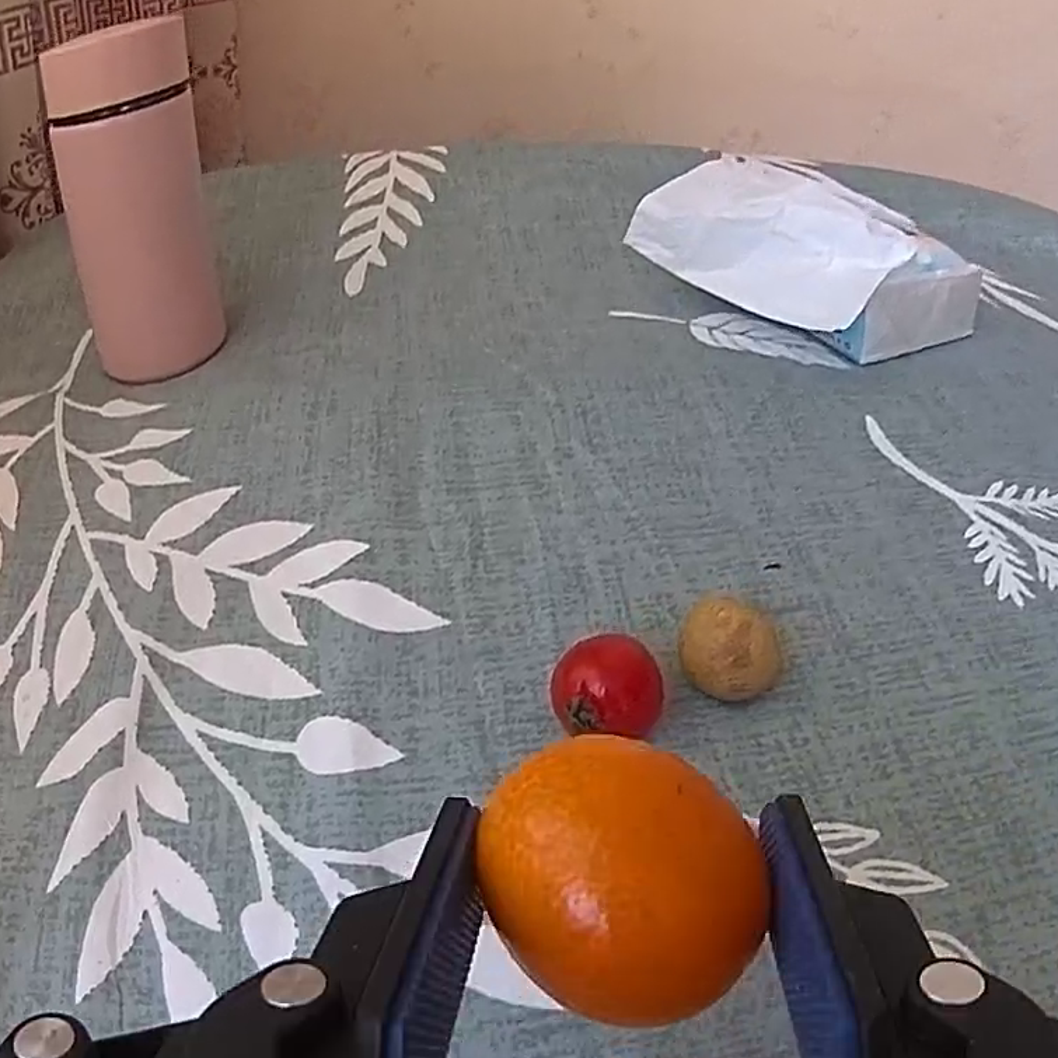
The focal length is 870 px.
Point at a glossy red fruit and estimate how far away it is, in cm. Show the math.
Pixel: (603, 683)
Opposite edges: (550, 680), (663, 688)
Apparent span = sqrt((663 - 550)^2 + (688 - 680)^2) = 113 px
True span: about 2.9 cm
Depth = focal length * true span / apparent span = 870 * 2.9 / 113 = 22.3 cm
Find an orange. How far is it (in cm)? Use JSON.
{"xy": [627, 886], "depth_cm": 9.9}
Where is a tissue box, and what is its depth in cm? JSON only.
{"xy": [922, 304], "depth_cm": 37.5}
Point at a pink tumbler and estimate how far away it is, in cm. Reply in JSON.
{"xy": [121, 114], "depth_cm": 25.9}
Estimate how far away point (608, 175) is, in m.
0.485
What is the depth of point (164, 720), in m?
0.216
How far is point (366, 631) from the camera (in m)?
0.245
